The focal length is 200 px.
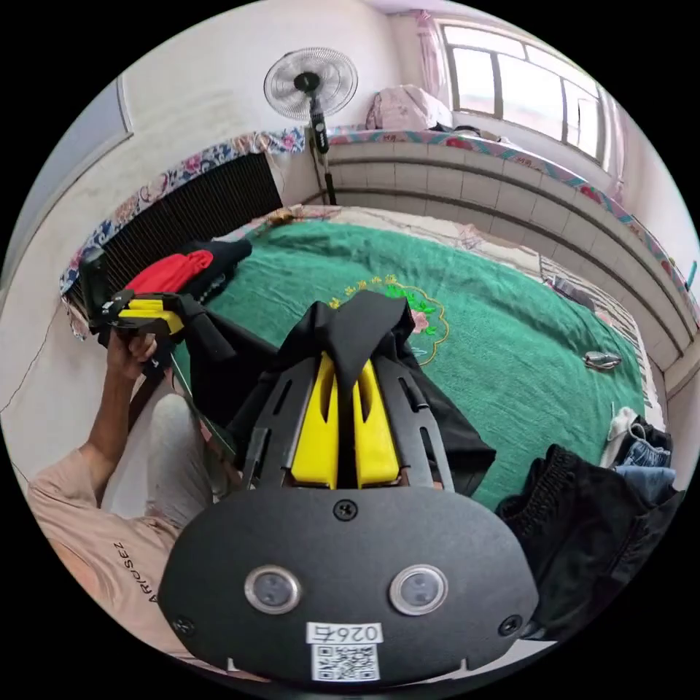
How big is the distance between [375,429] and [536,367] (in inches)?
18.58

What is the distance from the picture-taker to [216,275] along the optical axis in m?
0.582

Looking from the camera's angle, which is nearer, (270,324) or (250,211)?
(270,324)

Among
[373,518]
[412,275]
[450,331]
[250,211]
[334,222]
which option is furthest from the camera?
[250,211]

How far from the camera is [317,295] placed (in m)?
0.543

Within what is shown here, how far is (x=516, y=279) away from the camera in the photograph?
0.455 metres

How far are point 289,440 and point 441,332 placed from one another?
0.422 m

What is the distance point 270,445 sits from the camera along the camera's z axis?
2.58 inches

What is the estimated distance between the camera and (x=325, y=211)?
2.896 ft

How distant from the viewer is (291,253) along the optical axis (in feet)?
2.325

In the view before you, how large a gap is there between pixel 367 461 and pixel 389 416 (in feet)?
0.068

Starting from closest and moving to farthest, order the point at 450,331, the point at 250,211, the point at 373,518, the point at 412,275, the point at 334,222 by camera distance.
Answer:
1. the point at 373,518
2. the point at 450,331
3. the point at 412,275
4. the point at 334,222
5. the point at 250,211

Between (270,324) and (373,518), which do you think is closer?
(373,518)

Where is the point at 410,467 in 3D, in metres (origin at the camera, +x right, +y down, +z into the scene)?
(0.019, 0.038, 0.061)

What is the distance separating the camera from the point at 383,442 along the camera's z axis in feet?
0.225

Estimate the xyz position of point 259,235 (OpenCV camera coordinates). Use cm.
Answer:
(-45.5, -58.0, 84.8)

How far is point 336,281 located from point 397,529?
1.929 feet

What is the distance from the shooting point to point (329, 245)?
67.4cm

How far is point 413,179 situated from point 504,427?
1531 millimetres

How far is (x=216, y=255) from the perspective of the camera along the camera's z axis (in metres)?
0.556

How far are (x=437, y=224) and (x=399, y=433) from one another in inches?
34.83

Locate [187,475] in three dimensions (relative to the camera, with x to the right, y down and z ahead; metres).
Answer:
(-0.396, 0.289, 0.339)

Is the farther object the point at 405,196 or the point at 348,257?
the point at 405,196
